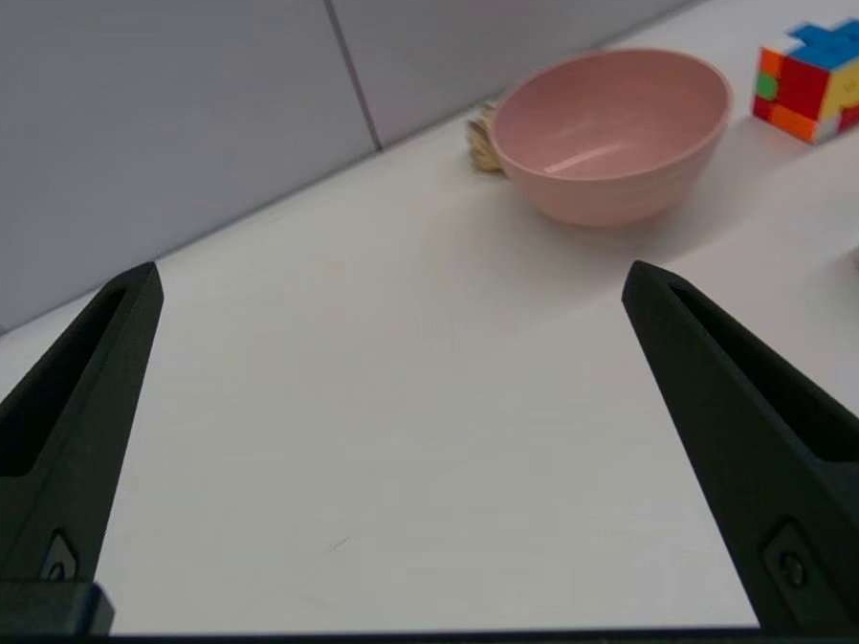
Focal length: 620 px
The real width of the pink bowl at <610, 125> is roughly 145 millimeters.
The photo places the pink bowl at <610, 125> at a depth of 465 millimeters.
